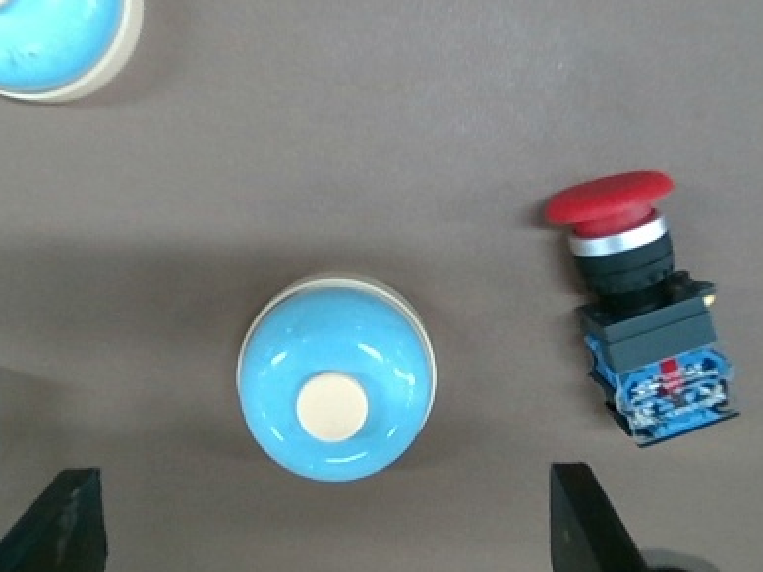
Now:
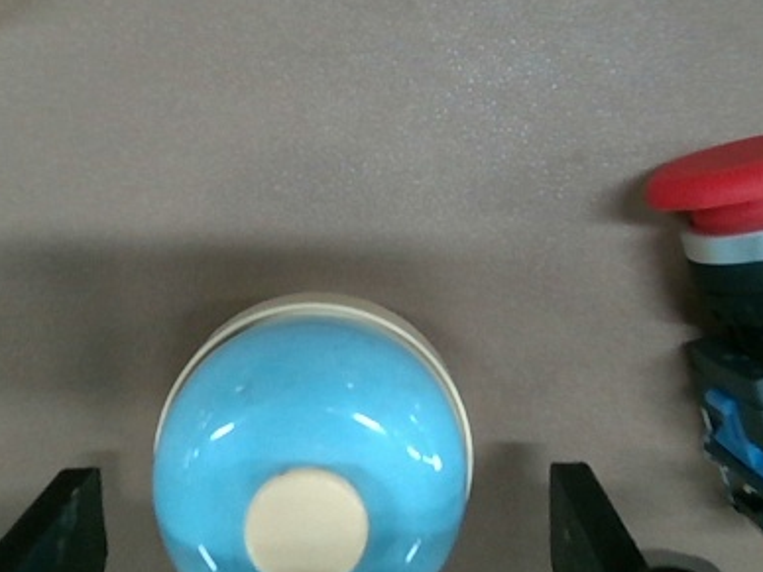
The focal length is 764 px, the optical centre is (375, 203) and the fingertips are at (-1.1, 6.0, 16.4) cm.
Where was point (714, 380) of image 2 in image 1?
[589, 329]
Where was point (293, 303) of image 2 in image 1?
[324, 278]
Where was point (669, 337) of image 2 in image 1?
[567, 302]
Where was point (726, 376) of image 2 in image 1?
[593, 326]
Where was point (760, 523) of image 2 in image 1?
[618, 420]
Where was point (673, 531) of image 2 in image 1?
[570, 429]
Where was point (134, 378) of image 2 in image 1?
[221, 325]
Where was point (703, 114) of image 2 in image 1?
[590, 157]
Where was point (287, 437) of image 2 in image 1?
[320, 356]
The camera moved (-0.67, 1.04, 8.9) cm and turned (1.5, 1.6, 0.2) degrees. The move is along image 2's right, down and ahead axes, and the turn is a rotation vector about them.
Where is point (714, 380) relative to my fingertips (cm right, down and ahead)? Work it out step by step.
Same point in image 1: (589, 329)
Lens distortion: small
With the camera's turn undone = (589, 329) rotated by (-1.5, -1.6, -0.2) degrees = (568, 348)
Parallax in x = 568 - 714 = -146 px
Pixels from centre = 568 - 375 = 193 px
Depth = (focal length × move right - pixels from centre × move ahead) / parallax = (764 × (-0.67) - 193 × 8.9) / (-146) = (-511.88 - 1717.7) / (-146) = -2229.58 / (-146) = 15.3 cm
Right of the camera = (x - centre x) × depth / focal length = (714 - 375) × 15.3 / 764 = 6.8 cm
Down from the camera = (y - centre y) × depth / focal length = (380 - 203) × 15.3 / 764 = 3.5 cm
Offset = (right, down, depth) - fingertips = (6.8, 3.5, 15.3) - (-1.1, 6.0, 16.4) = (7.9, -2.5, -1.1) cm
Is that point where the fingertips would close? no
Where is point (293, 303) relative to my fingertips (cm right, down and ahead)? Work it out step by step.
Same point in image 1: (324, 278)
Lens distortion: small, but there's too little parallax to triangulate reliably
Depth ≈ 15.4 cm
Right of the camera = (x - centre x) × depth / focal length = (293 - 375) × 15.4 / 764 = -1.7 cm
Down from the camera = (y - centre y) × depth / focal length = (303 - 203) × 15.4 / 764 = 2.0 cm
Offset = (right, down, depth) - fingertips = (-1.7, 2.0, 15.4) - (-1.1, 6.0, 16.4) = (-0.6, -4.0, -1.0) cm
Is that point where the fingertips would close? no
